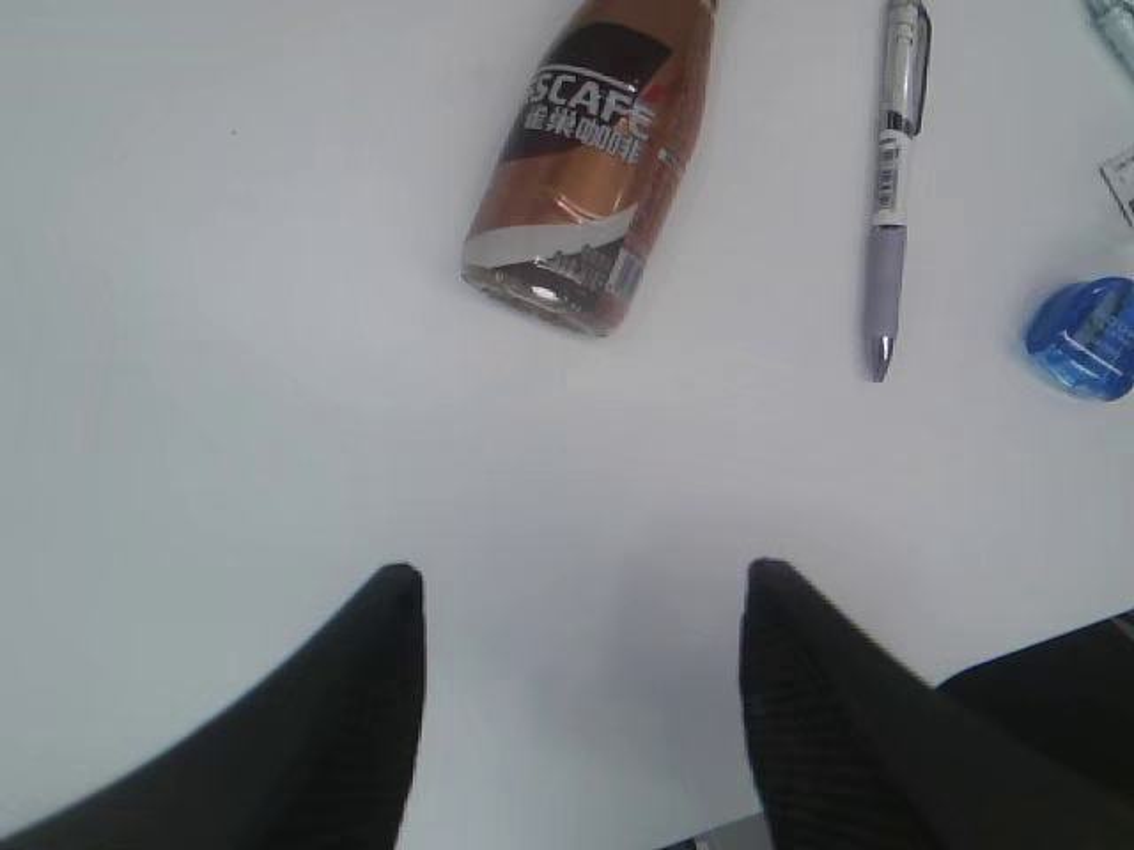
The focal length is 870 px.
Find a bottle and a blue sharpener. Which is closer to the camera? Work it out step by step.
Bottle: at (587, 158), depth ~ 25.9 cm
Blue sharpener: at (1085, 337), depth ~ 30.7 cm
Comparison: 25.9 < 30.7
Closer to the camera: bottle
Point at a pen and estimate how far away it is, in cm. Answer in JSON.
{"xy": [893, 176], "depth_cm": 31.1}
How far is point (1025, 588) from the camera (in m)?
0.324
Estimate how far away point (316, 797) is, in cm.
7.5
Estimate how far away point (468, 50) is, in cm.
31.4
